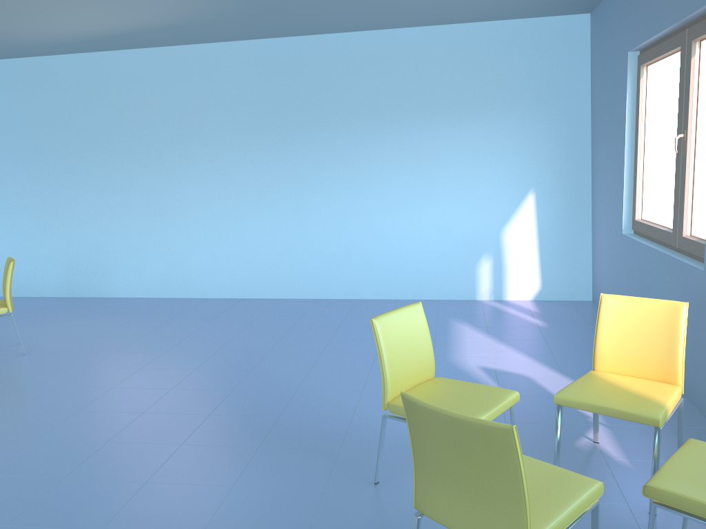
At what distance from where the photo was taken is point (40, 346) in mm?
4734

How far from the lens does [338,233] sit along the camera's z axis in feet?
19.1

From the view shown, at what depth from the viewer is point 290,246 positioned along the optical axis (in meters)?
5.95

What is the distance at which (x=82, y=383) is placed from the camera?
12.7ft

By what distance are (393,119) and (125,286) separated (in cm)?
327

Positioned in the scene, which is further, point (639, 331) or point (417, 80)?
point (417, 80)

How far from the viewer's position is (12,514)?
241cm

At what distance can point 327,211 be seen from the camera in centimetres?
581

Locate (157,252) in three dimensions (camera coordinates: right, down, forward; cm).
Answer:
(-200, -12, 626)

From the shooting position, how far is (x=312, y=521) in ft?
7.46

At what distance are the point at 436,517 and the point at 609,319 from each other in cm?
138

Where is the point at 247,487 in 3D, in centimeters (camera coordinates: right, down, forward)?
(-44, 93, 254)

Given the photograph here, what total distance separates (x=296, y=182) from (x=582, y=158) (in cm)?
261

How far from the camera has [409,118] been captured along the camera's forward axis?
18.5 feet

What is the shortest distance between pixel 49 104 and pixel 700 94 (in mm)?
5816

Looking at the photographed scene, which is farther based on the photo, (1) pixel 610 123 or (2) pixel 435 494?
(1) pixel 610 123

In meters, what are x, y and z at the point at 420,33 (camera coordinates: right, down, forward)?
(0.61, -2.11, 5.59)

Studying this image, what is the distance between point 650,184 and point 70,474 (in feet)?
13.2

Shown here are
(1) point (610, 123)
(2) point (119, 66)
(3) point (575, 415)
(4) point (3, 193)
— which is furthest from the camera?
(4) point (3, 193)

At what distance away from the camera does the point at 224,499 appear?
2.45 metres

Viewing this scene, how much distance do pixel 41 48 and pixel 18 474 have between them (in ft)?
15.0

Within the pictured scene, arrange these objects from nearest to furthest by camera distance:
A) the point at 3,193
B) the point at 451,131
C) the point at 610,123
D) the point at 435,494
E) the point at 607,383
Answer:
the point at 435,494
the point at 607,383
the point at 610,123
the point at 451,131
the point at 3,193

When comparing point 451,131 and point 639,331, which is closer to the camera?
point 639,331
